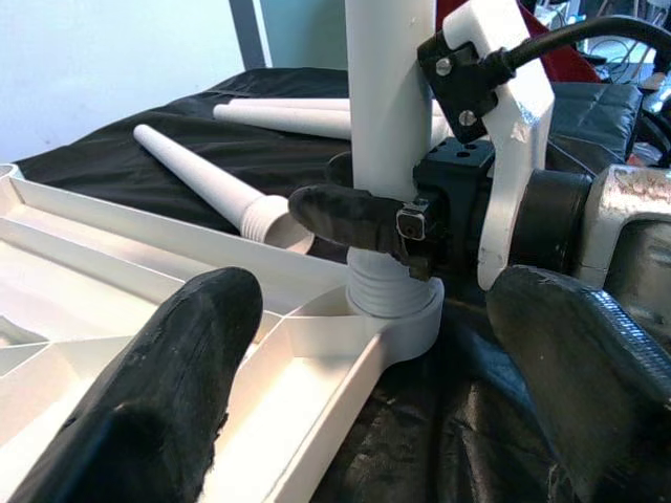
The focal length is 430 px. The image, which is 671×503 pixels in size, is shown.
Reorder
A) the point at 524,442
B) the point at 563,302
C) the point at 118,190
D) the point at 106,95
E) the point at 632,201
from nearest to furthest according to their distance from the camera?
the point at 563,302
the point at 632,201
the point at 524,442
the point at 118,190
the point at 106,95

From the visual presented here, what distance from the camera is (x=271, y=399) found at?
0.657 feet

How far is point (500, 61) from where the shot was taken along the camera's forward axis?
0.439 feet

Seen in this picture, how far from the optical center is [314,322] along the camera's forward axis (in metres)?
0.211

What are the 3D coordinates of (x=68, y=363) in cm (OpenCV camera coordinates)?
(-13.8, 5.7, 21.7)

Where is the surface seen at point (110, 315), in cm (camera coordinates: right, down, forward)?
(-13.6, 3.9, 25.3)

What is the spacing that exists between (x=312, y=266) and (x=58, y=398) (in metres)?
0.145

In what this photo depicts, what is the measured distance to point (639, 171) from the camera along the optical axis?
0.465ft

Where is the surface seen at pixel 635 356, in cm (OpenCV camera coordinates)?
(4.3, 1.5, 6.2)

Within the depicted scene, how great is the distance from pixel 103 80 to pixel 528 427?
716 mm

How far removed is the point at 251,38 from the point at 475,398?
83.3 cm

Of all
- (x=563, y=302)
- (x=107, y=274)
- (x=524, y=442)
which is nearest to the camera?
(x=563, y=302)

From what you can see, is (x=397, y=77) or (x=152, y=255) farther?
(x=152, y=255)

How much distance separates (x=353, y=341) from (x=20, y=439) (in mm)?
162

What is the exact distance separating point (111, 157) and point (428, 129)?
449 mm

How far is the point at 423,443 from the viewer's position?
18.8 centimetres

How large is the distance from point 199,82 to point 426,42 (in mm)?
744

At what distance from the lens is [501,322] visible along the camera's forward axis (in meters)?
0.098

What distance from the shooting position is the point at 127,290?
0.269 m

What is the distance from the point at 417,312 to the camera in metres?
0.210

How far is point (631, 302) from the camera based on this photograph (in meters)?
0.136

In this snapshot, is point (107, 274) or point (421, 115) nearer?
point (421, 115)

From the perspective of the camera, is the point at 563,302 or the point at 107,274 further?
the point at 107,274
